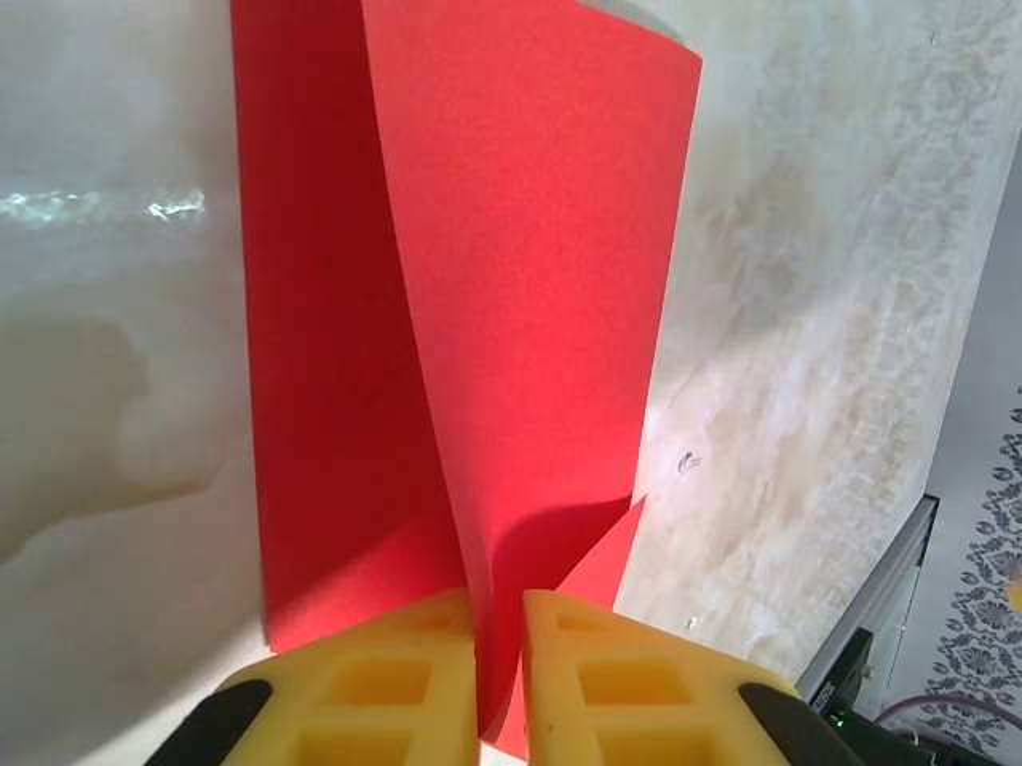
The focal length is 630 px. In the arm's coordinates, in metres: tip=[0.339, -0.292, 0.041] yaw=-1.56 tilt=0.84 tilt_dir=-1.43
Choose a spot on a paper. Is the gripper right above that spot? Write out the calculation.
Paper: at (459, 243)
Going straight down, the gripper lands at: (409, 556)
Gap right in the picture ≈ 0.014 m
Gap up in the picture ≈ 0.052 m
Picture right, in the arm's axes = (cos(yaw), sin(yaw)) = (cos(-1.56), sin(-1.56)) = (0.011, -1.000)
Picture up, in the arm's axes = (-sin(yaw), cos(yaw)) = (1.000, 0.011)
Move = gap right × picture right + gap up × picture up = 0.014 × (0.011, -1.000) + 0.052 × (1.000, 0.011) = (0.052, -0.013) m
Target = tip + move = (0.339, -0.292) + (0.052, -0.013) = (0.391, -0.305) m
Distance to move = √(0.052² + (-0.013)²) = 0.054 m
Lined up (within 0.02 m)? 0.054 ≥ 0.02, so no
